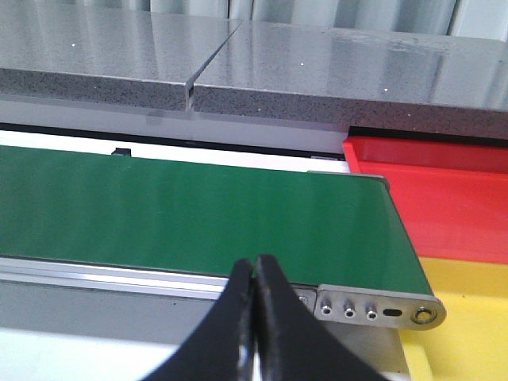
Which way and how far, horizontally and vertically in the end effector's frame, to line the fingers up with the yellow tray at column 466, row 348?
157 millimetres to the right, 151 millimetres down.
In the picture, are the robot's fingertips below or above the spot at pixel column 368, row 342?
Above.
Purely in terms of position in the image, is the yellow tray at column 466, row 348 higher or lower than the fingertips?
Lower.
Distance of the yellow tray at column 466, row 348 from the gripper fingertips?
257 millimetres.
